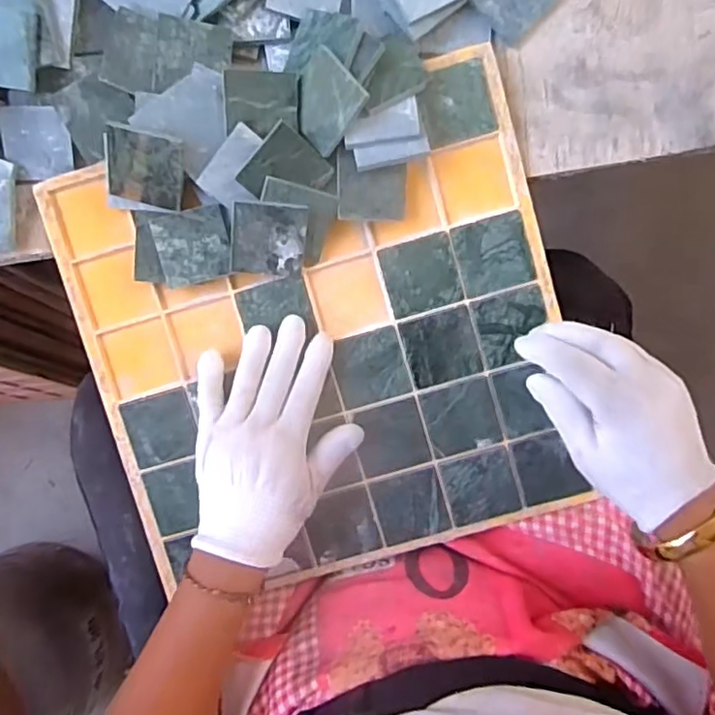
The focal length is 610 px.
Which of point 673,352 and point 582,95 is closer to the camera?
point 582,95

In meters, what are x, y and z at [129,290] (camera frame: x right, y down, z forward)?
(-0.168, -0.050, 0.449)

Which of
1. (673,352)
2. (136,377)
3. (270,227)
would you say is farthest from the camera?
(673,352)

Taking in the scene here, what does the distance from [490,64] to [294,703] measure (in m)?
0.440

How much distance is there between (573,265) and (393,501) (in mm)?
242

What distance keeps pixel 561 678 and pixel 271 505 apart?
0.210m

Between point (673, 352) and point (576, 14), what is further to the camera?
point (673, 352)

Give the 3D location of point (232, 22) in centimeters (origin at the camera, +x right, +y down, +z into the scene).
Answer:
(-8.8, -23.5, 42.8)

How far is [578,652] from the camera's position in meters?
0.389

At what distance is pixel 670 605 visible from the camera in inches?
16.86

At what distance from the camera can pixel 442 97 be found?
0.417 meters

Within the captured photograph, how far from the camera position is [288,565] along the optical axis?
451mm

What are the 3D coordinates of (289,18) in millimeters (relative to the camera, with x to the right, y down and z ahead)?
(-48, -238, 429)

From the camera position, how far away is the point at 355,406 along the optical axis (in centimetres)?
44.2

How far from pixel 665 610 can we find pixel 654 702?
61 millimetres

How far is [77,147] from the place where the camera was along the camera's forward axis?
44.2cm

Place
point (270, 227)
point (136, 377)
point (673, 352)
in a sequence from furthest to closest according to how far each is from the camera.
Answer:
point (673, 352), point (136, 377), point (270, 227)

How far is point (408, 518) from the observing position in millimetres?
444

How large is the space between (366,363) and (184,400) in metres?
0.138

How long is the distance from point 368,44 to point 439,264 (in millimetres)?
151

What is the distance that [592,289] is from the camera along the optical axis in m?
0.493

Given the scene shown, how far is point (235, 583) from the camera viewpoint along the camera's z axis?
39.5cm

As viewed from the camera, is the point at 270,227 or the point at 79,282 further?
the point at 79,282
